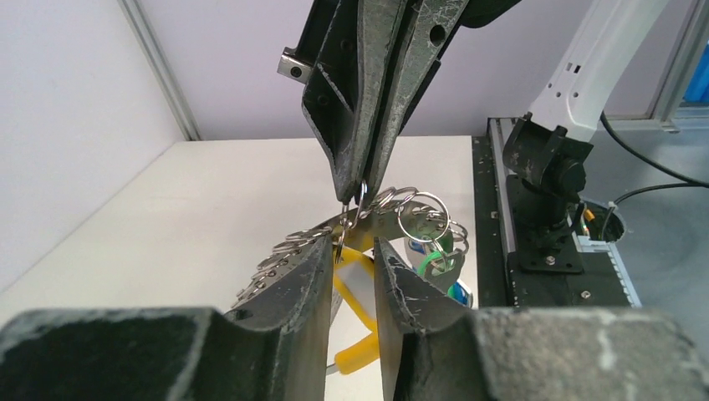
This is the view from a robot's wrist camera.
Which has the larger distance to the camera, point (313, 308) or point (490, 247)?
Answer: point (490, 247)
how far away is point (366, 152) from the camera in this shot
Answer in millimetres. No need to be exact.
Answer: 142
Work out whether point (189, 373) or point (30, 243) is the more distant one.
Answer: point (30, 243)
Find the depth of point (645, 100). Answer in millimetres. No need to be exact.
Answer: 655
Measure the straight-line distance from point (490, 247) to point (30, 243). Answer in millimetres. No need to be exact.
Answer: 727
